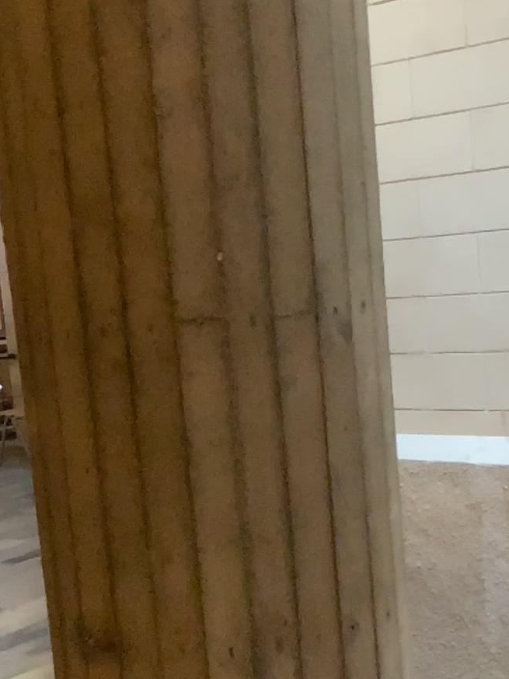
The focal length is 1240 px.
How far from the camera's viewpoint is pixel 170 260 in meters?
1.54

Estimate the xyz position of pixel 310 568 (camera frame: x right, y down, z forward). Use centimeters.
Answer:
(7, 30, 161)

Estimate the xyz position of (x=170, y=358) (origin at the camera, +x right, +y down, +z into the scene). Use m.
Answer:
(-0.11, 0.03, 1.55)

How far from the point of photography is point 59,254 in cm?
160

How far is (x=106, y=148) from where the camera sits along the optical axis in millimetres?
1551

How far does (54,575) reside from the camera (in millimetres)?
1721

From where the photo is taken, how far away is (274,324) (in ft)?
5.16

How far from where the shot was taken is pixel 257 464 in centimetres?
157

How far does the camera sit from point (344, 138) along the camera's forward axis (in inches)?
63.2

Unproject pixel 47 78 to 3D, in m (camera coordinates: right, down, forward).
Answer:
(-0.26, -0.33, 1.57)

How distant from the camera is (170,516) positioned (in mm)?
1571

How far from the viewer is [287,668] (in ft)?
5.26
